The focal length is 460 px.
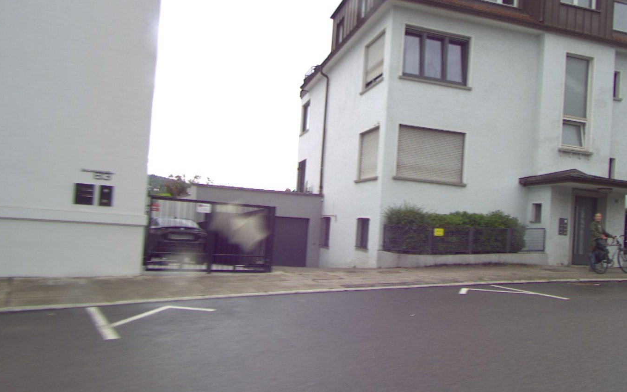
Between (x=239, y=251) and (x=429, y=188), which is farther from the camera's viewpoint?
(x=429, y=188)

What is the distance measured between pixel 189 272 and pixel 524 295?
6544 millimetres

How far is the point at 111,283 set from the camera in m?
8.10

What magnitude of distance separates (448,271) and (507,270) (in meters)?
1.60

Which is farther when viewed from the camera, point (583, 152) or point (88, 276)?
point (583, 152)

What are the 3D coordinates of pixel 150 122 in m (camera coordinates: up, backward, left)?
(1.50, -9.75, 3.48)

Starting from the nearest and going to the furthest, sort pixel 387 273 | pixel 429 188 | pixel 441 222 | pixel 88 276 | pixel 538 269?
pixel 88 276
pixel 387 273
pixel 538 269
pixel 441 222
pixel 429 188

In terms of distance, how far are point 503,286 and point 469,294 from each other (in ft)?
4.71

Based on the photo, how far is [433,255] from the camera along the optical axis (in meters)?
12.9

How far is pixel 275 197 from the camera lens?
1921 cm

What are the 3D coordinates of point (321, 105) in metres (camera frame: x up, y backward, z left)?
(3.94, -20.80, -0.36)

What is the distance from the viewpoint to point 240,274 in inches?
379

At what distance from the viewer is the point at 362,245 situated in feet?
48.6

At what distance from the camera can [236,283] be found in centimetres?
847

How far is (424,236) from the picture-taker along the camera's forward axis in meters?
13.4

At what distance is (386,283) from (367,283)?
457 mm

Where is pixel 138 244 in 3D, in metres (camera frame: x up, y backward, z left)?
(-0.96, -9.38, 3.60)

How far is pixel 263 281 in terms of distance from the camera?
8846mm

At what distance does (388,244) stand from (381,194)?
1.48 m

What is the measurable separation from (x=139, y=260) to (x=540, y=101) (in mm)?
13143

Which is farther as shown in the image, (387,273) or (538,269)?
(538,269)

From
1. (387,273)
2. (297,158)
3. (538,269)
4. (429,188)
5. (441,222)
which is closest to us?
(387,273)

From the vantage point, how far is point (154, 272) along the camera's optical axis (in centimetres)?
934
